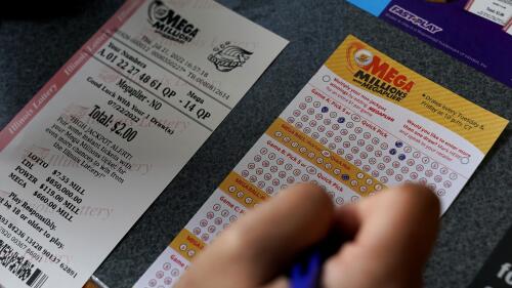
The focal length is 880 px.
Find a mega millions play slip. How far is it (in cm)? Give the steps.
Pixel: (347, 147)
Opposite edges: (135, 285), (461, 97)
Apparent size = sqrt((461 - 135)^2 + (285 - 97)^2) = 376 px
True size: about 13.5 cm
Distance from the camera = focal length * true size / apparent size = 880 * 13.5 / 376 = 31.6 cm
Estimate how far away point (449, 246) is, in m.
0.299
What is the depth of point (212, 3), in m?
0.349
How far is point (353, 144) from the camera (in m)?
0.316
